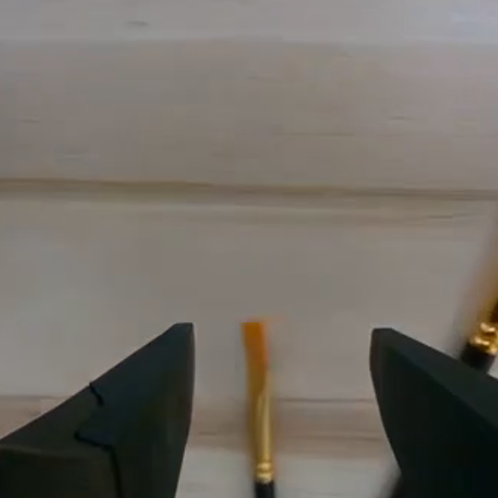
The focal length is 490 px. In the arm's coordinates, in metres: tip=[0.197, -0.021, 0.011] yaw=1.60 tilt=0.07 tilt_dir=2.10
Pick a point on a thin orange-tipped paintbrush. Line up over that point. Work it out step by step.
Thin orange-tipped paintbrush: at (258, 415)
Spot straight below the gripper: (276, 320)
Offset right in the picture: about -0.005 m
Offset up in the picture: about -0.028 m
Picture right, in the arm's axes = (cos(yaw), sin(yaw)) = (cos(1.60), sin(1.60)) = (-0.029, 1.000)
Picture up, in the arm's axes = (-sin(yaw), cos(yaw)) = (-1.000, -0.029)
Move = offset right * picture right + offset up * picture up = -0.005 * (-0.029, 1.000) + (-0.028) * (-1.000, -0.029) = (0.028, -0.004) m
New position = tip + move = (0.197, -0.021) + (0.028, -0.004) = (0.225, -0.025) m
Distance to move = sqrt(0.028^2 + (-0.004)^2) = 0.028 m
Lined up already (within 0.02 m)? 0.028 >= 0.02, so no
